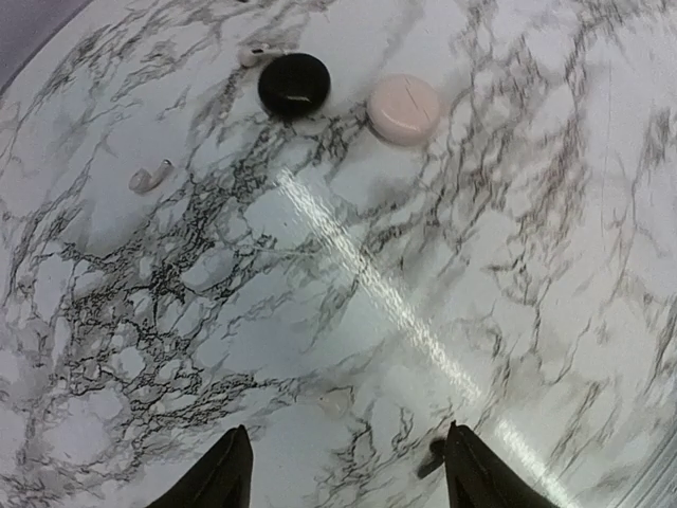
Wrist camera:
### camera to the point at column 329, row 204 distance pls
About 22.4 cm.

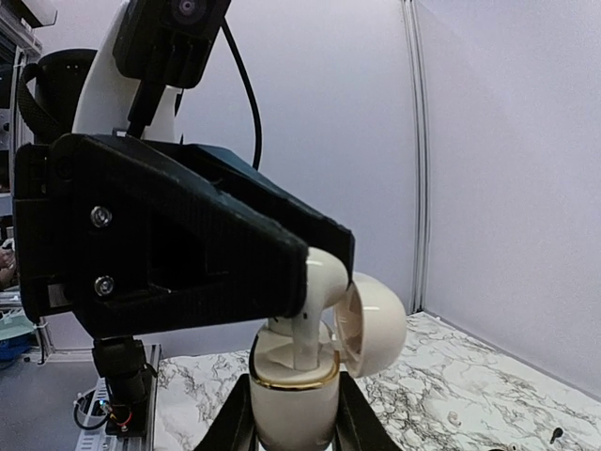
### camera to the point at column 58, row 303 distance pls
About 9.4 cm.

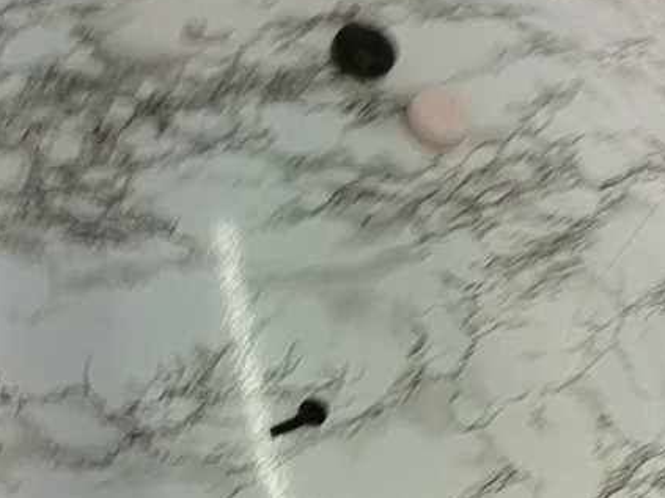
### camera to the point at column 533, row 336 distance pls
About 35.2 cm.

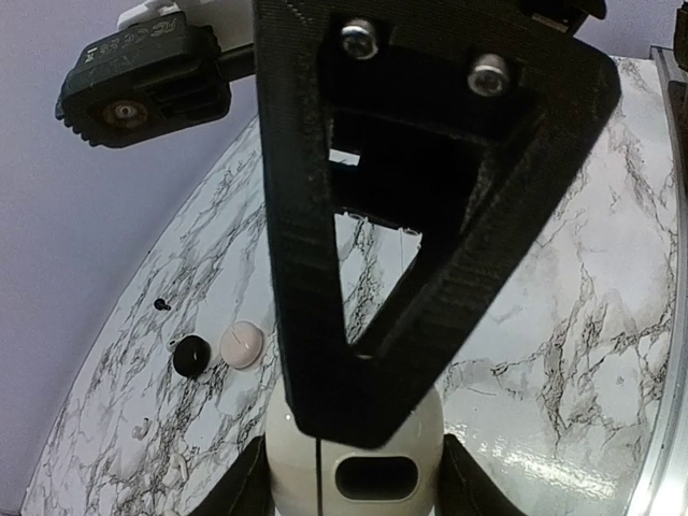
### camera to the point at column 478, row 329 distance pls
About 27.3 cm.

